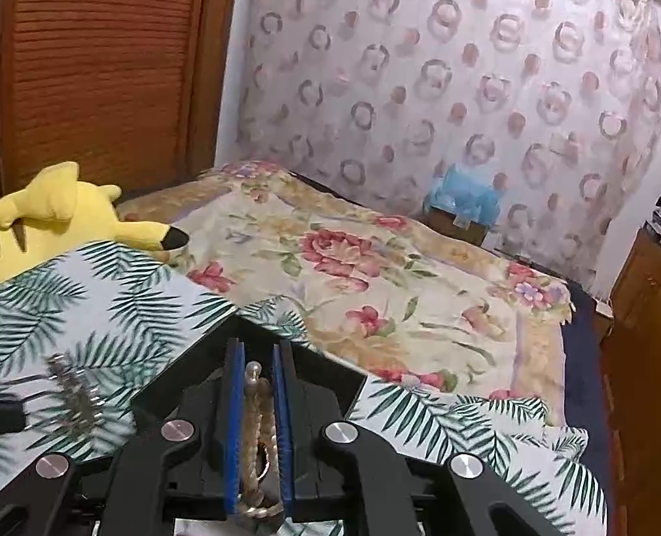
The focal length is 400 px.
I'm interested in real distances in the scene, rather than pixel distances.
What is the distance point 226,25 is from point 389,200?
137.7cm

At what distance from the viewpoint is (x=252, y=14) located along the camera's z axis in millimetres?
1979

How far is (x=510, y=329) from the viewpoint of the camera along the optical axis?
3.438 ft

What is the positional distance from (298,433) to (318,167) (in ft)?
7.366

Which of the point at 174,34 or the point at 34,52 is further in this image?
the point at 174,34

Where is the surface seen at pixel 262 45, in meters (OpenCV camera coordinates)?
(-0.350, -1.279, 2.044)

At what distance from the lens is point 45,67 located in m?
0.716

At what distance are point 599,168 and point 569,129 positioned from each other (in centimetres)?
24.6

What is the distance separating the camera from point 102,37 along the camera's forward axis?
83.7 cm

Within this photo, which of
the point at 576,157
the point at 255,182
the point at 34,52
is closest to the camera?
the point at 34,52

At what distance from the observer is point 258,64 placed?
2.105 meters

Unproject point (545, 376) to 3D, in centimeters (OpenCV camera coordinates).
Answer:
(55.5, 27.2, 89.5)

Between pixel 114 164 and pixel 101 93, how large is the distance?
0.243 m

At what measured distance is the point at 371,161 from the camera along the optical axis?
83.45 inches

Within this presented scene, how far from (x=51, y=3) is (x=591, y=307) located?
1.866 metres

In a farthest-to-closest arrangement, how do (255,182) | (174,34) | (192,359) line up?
1. (255,182)
2. (174,34)
3. (192,359)

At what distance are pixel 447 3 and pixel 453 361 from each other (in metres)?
1.700

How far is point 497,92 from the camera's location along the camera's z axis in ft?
5.713

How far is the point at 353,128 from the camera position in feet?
6.800

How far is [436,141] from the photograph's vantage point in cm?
195.8

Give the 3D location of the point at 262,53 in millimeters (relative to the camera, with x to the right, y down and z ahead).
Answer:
(-353, -1236, 2065)

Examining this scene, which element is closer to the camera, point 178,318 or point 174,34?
point 178,318

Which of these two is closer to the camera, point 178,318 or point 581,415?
point 178,318
